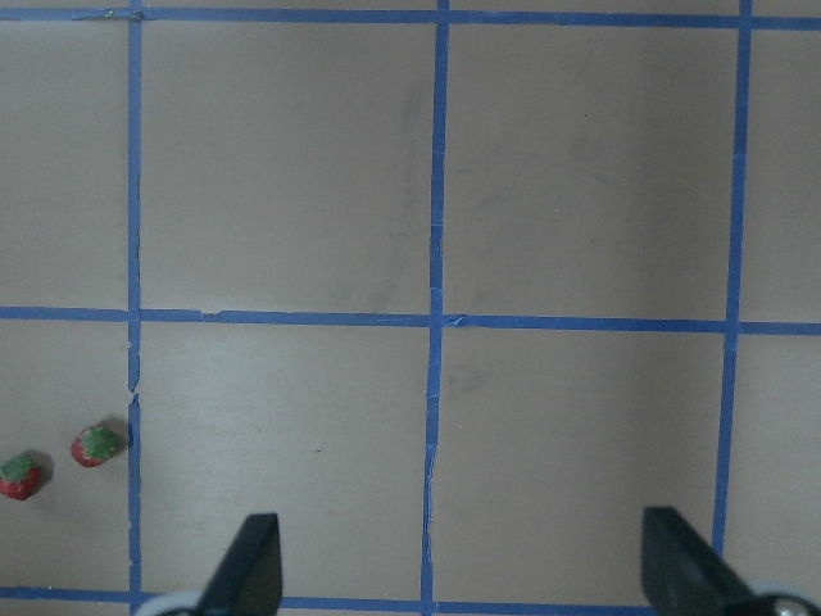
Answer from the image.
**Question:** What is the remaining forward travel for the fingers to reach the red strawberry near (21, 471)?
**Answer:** 29.5 cm.

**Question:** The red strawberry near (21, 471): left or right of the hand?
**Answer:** Left.

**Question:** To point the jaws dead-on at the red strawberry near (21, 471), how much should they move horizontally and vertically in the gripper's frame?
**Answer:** Left 32.4 cm, down 10.1 cm.

